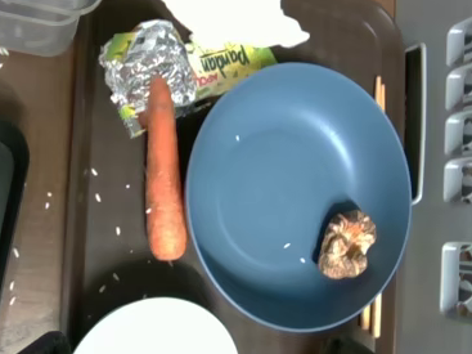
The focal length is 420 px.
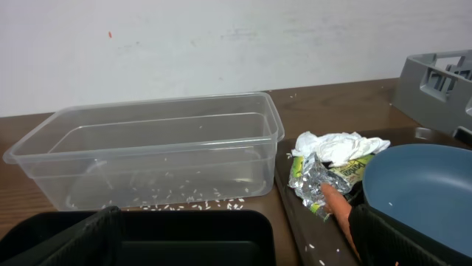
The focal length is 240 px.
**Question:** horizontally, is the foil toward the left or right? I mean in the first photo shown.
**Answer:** left

